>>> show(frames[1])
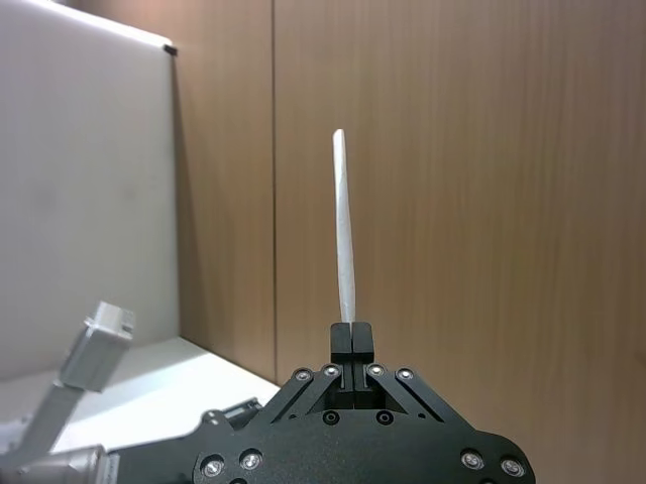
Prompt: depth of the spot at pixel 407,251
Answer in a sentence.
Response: Measured from the camera, the spot at pixel 407,251 is 50.8 cm away.

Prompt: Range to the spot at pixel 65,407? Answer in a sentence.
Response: The distance between the lens and the spot at pixel 65,407 is 24.1 cm.

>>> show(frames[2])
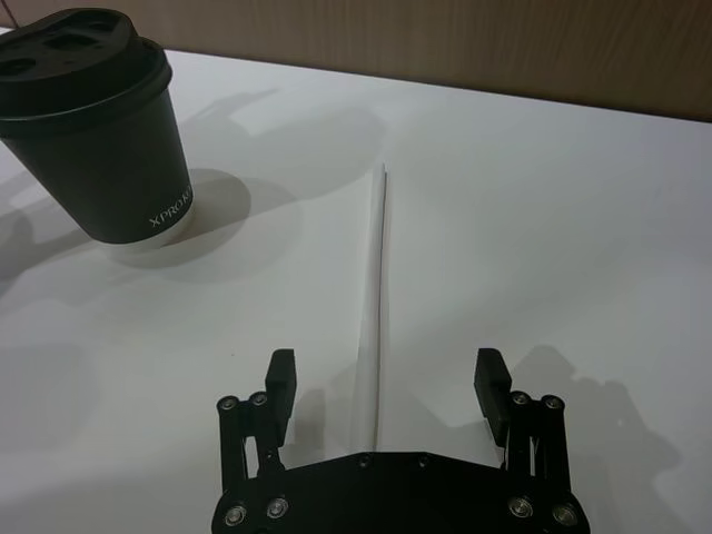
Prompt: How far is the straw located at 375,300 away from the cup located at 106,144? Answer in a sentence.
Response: Going straight from the straw located at 375,300 to the cup located at 106,144 covers 14.5 cm.

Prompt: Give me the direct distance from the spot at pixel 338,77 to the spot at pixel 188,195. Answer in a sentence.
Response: distance from the spot at pixel 338,77 to the spot at pixel 188,195 is roughly 20.9 cm

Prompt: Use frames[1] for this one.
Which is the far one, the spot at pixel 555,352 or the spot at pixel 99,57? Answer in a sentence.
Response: Of the spot at pixel 555,352 and the spot at pixel 99,57, the more distant from the viewpoint is the spot at pixel 99,57.

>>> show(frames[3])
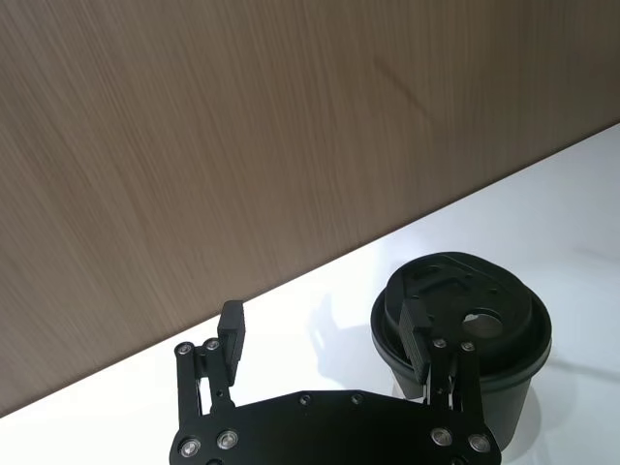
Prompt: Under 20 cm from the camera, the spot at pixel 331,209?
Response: Nope.

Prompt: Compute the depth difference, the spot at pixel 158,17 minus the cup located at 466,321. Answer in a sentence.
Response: How much farther the spot at pixel 158,17 is than the cup located at 466,321 from the camera: 10.5 cm.

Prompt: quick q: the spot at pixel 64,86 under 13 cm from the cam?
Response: Nope.

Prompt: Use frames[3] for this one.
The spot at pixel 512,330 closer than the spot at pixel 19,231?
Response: Yep.

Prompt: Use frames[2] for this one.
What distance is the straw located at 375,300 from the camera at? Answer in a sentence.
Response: In camera coordinates, the straw located at 375,300 has a depth of 22.7 cm.

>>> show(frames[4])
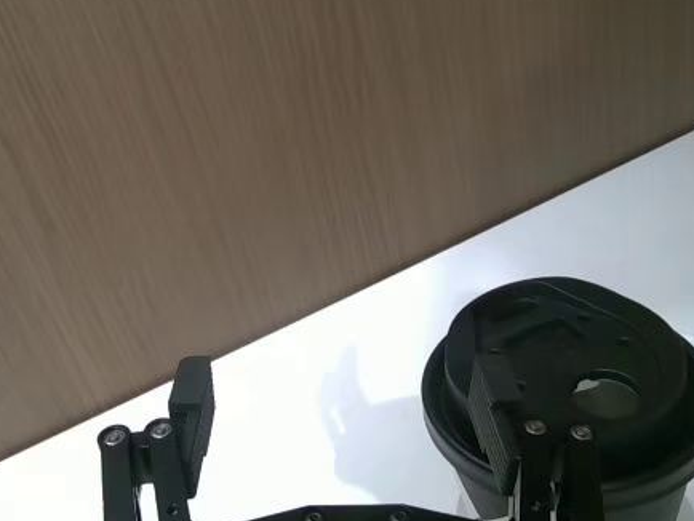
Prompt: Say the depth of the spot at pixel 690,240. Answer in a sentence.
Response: From the lens, the spot at pixel 690,240 is about 41.9 cm away.

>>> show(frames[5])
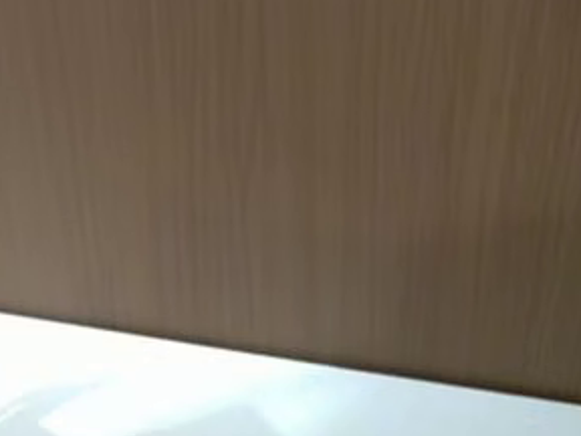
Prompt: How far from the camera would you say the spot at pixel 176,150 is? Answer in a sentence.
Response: The scene depth at the spot at pixel 176,150 is 45.0 cm.

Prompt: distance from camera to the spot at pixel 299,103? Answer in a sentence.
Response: The spot at pixel 299,103 lies at roughly 41.7 cm from the camera.

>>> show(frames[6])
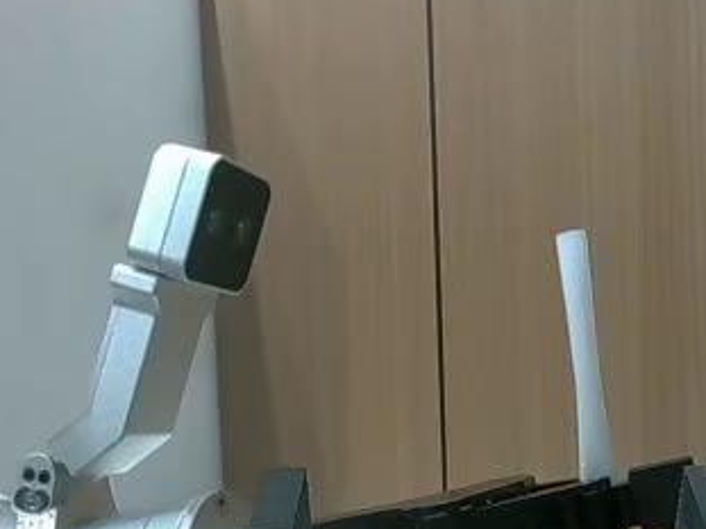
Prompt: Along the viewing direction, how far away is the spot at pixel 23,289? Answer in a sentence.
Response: In this image, the depth of the spot at pixel 23,289 is roughly 82.5 cm.

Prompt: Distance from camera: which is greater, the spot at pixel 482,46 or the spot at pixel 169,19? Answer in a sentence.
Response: Of the spot at pixel 482,46 and the spot at pixel 169,19, the one sitting further away is the spot at pixel 169,19.

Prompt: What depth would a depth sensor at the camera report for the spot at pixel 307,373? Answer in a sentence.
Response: Along the camera's viewing axis, the spot at pixel 307,373 is 81.9 cm out.

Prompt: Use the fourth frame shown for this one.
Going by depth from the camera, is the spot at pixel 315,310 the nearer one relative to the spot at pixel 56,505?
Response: Nope.

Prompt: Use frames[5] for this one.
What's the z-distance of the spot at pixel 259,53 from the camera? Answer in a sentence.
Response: The depth of the spot at pixel 259,53 is 41.4 cm.

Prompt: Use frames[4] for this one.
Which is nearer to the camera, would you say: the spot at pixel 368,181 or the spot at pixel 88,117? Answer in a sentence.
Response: Weighing the spot at pixel 368,181 against the spot at pixel 88,117 for camera distance, the nearer is the spot at pixel 88,117.

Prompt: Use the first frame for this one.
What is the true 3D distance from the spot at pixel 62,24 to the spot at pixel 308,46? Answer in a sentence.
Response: In the real scene, the spot at pixel 62,24 and the spot at pixel 308,46 are separated by 47.3 cm, point to point.

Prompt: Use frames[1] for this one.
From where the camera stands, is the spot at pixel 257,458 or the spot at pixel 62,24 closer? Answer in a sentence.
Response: Of the two, the spot at pixel 257,458 and the spot at pixel 62,24, the one nearest the camera is the spot at pixel 257,458.

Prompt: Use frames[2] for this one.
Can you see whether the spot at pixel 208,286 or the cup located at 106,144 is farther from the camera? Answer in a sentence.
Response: Between the spot at pixel 208,286 and the cup located at 106,144, the more distant from the lens is the spot at pixel 208,286.

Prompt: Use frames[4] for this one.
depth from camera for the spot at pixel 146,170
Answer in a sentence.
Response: The scene depth at the spot at pixel 146,170 is 35.1 cm.

